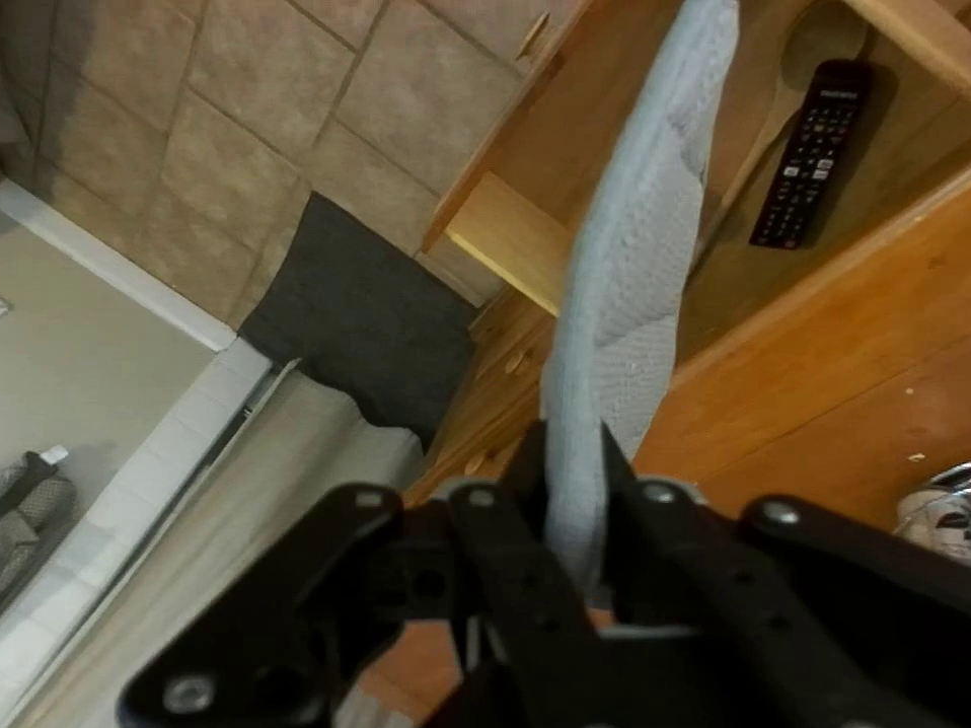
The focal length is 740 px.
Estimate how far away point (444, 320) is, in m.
1.791
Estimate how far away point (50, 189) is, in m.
2.019
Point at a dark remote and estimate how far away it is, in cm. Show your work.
Location: (842, 77)
Edges: (773, 247), (851, 60)
Span in pixels = sqrt((851 - 773)**2 + (247 - 60)**2) = 203 px
Actual span ~ 16.3 cm
Depth = focal length * actual span / span in pixels = 740 * 16.3 / 203 = 59.4 cm
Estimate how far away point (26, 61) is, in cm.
176.2
